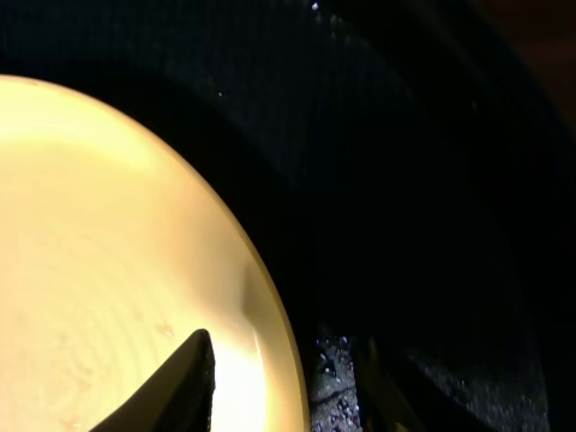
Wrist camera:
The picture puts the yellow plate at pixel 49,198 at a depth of twelve centimetres.
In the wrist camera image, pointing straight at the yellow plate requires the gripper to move up.
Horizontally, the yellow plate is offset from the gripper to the left.
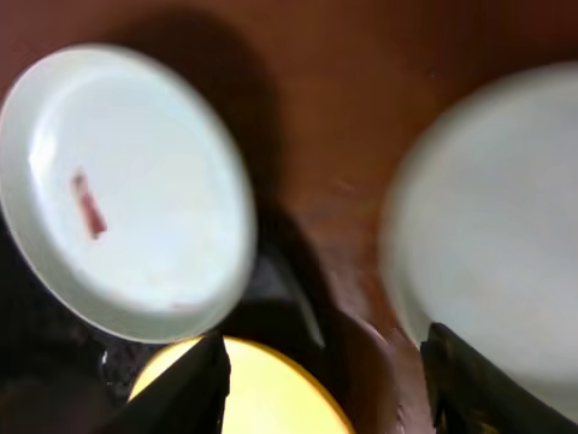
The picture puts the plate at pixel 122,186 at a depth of twenty-seven centimetres.
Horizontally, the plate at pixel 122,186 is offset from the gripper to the left.
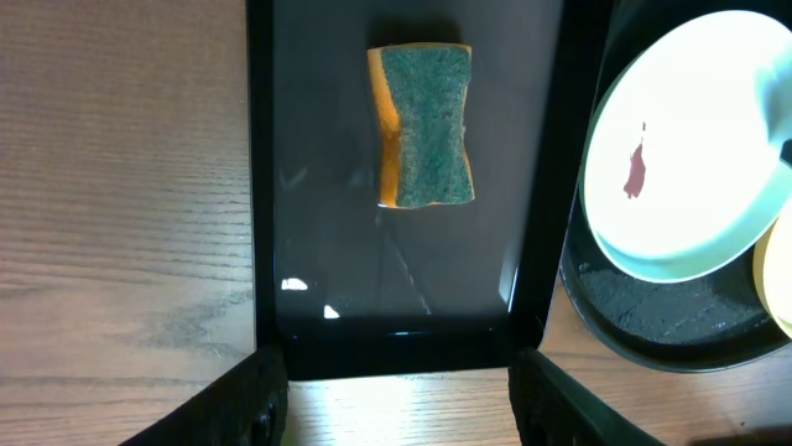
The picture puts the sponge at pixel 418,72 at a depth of twenty-one centimetres.
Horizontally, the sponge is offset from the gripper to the right.
